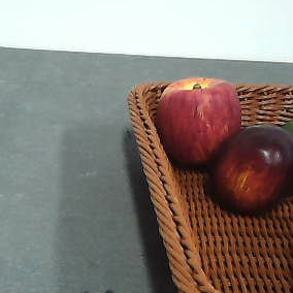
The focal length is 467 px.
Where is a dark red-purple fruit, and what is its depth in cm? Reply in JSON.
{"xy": [254, 166], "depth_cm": 32.1}
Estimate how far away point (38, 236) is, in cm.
33.0
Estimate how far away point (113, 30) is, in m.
0.69
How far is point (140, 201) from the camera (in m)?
0.38
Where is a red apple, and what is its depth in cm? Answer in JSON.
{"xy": [197, 118], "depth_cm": 36.4}
